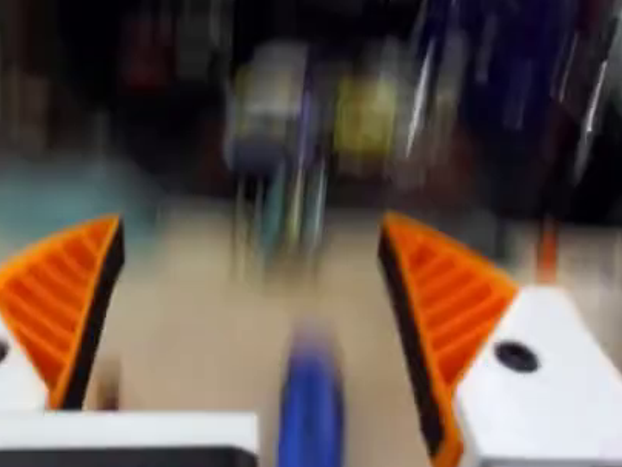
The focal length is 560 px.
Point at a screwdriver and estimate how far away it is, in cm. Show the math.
Pixel: (310, 401)
Edges: (281, 400), (344, 402)
Apparent span = √((344 − 281)² + (402 − 400)²) = 63 px
Actual span ≈ 5.3 cm
Depth = focal length × actual span ÷ apparent span = 560 × 5.3 ÷ 63 = 47.1 cm
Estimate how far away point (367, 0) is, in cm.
188.2
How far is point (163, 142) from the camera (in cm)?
240.2
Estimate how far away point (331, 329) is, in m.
0.613
